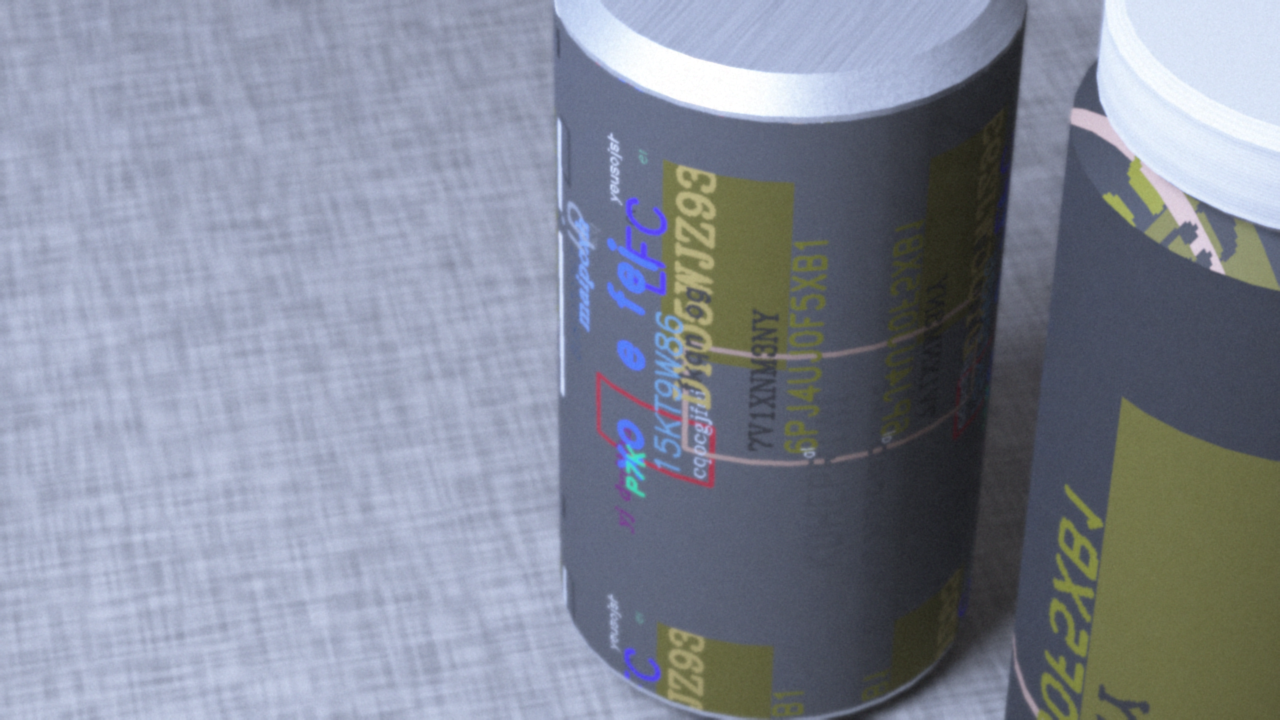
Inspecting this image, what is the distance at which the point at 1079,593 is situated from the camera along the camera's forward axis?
44.4 cm

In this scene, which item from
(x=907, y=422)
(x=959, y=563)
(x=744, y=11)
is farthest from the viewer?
(x=959, y=563)

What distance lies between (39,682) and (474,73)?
0.180 metres

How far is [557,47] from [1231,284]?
4.18 inches

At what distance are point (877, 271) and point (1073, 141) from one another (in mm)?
41

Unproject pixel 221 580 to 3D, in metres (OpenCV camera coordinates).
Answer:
(-0.068, 0.036, 0.529)

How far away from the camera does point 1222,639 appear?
1.411 feet

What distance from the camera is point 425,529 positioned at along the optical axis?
539mm

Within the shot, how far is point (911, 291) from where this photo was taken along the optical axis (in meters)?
0.452

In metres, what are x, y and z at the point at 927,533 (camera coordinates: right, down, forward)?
(0.043, 0.026, 0.486)

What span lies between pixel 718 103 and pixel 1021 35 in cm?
4.7

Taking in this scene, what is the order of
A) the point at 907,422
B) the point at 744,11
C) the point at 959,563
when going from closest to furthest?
the point at 744,11, the point at 907,422, the point at 959,563

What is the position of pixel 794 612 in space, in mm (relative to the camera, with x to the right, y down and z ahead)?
(23, 38, 485)

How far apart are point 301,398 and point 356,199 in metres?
0.058

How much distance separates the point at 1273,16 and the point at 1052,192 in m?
0.210

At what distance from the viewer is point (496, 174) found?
61.6 centimetres

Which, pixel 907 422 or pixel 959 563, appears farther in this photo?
pixel 959 563

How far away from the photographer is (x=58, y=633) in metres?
0.520

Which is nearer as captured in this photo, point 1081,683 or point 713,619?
point 1081,683

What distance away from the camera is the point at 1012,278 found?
59.2 centimetres

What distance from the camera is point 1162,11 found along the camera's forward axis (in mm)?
403

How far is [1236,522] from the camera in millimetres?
417

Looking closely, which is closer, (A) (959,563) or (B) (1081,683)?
(B) (1081,683)
